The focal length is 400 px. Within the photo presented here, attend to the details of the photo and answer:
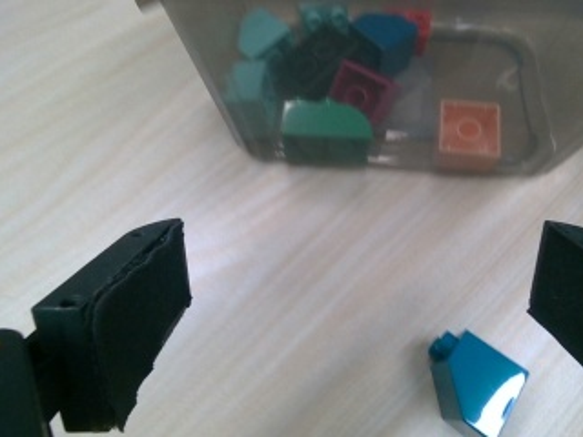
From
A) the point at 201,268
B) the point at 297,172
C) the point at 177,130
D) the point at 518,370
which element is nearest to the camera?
the point at 518,370

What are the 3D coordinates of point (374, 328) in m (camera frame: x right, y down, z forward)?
(0.042, 0.055, 0.194)

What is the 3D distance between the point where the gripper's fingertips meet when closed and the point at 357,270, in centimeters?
9.9

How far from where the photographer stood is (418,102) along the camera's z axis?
170mm

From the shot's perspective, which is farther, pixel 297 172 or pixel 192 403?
pixel 297 172

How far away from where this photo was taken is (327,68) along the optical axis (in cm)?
15.8

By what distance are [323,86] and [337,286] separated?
0.100 m

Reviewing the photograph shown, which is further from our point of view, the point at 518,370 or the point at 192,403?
the point at 192,403

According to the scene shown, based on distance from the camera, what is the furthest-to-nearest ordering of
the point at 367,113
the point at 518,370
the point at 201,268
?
the point at 201,268, the point at 367,113, the point at 518,370

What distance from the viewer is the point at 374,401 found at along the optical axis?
180 mm

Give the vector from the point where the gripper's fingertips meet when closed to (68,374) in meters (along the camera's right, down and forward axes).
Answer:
(-0.055, 0.017, -0.046)

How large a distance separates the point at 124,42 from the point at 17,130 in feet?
0.313

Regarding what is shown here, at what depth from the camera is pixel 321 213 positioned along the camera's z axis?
224mm

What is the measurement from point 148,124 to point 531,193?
240 mm

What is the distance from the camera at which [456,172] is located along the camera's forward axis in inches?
8.98

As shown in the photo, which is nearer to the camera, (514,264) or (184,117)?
(514,264)

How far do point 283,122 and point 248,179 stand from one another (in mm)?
53

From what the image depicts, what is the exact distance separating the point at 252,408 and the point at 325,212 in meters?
0.107

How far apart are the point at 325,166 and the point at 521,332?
0.454 feet

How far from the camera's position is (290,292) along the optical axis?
0.678ft

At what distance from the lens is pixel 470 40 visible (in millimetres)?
133

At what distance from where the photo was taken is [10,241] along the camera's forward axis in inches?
9.28

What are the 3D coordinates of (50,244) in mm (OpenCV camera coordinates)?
(-135, 15, 232)

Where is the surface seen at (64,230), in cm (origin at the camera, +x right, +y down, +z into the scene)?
(-12.8, 0.7, 23.5)

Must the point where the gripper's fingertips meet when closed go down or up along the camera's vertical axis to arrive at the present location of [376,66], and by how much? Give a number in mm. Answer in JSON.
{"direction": "up", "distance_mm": 67}

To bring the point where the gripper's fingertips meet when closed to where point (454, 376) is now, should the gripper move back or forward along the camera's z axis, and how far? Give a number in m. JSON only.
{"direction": "forward", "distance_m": 0.041}

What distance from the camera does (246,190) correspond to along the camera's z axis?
0.236 meters
